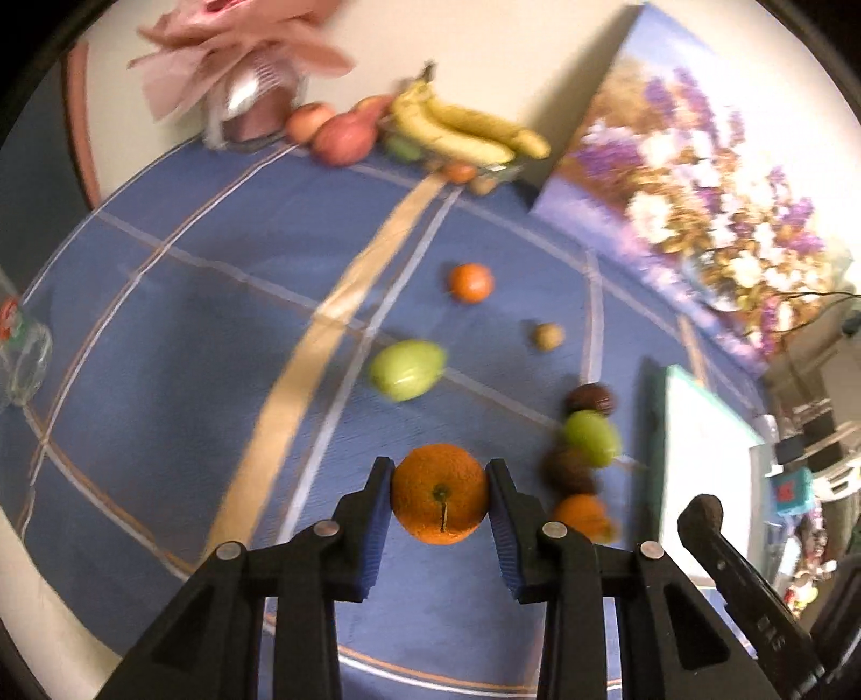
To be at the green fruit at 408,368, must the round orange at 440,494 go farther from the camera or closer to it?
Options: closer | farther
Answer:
farther
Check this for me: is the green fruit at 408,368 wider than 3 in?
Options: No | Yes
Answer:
No
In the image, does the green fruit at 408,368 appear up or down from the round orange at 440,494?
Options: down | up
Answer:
up
